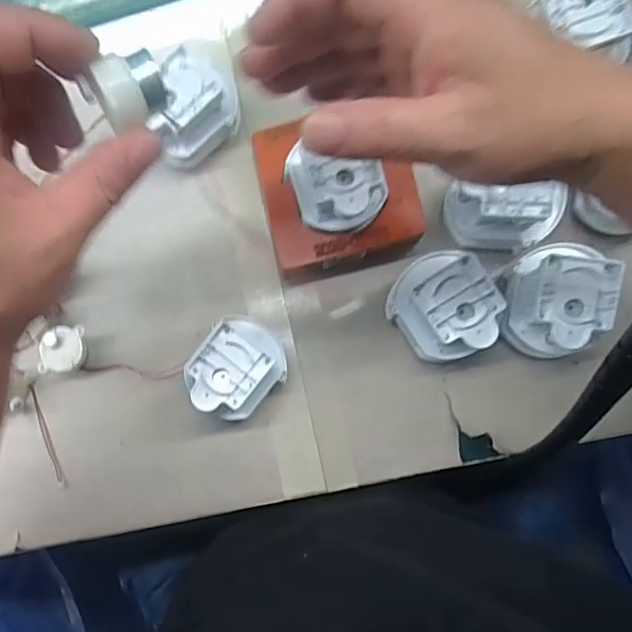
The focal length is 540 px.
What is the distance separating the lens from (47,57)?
0.21 m

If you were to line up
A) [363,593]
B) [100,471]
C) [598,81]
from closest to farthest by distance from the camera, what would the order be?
[598,81], [363,593], [100,471]

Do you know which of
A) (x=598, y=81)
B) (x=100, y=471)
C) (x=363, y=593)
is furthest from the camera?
(x=100, y=471)

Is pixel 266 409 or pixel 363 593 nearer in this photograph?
pixel 363 593

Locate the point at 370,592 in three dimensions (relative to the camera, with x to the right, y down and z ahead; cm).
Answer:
(3.0, 14.8, 27.6)

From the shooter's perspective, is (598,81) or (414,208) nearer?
(598,81)

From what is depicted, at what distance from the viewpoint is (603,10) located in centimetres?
40.9

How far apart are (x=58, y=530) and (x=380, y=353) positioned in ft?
0.90

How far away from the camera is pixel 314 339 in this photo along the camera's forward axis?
0.41 meters

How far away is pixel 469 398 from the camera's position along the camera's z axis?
1.311 ft

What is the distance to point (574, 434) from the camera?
1.073 feet

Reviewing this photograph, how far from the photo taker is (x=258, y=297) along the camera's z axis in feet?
1.34

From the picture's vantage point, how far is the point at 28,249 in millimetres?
210

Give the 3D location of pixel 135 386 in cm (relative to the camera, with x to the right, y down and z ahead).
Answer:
(-13.5, 5.3, 38.6)

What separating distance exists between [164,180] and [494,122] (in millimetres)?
261

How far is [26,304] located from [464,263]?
0.872 ft

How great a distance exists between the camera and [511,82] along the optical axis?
0.23 meters

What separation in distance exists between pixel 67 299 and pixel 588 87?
33.7cm

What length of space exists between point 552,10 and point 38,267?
35.3 cm

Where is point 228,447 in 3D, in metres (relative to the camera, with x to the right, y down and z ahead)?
(-0.065, 0.098, 0.390)

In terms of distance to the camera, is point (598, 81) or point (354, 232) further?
point (354, 232)

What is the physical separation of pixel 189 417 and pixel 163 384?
32 mm

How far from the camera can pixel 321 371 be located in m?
0.40
